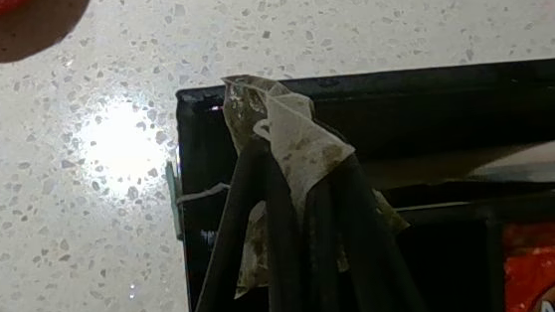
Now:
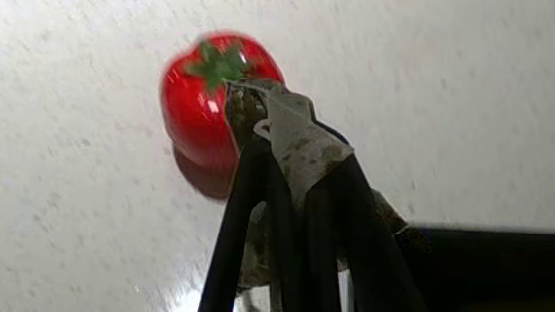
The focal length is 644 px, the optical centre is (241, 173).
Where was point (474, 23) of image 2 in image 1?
out of view
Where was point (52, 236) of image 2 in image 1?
out of view
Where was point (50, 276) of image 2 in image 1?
out of view
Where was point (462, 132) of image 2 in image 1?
out of view
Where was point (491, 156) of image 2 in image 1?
out of view
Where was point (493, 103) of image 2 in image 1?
out of view
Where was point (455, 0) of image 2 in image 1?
out of view
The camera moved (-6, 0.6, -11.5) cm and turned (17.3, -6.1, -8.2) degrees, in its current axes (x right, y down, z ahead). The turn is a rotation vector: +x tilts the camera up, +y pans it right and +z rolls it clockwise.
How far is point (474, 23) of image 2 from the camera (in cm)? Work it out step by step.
Same point in image 1: out of view, so can't triangulate
Depth ≈ 44.8 cm
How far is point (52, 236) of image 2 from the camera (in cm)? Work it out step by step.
Same point in image 1: out of view, so can't triangulate
Depth ≈ 39.1 cm
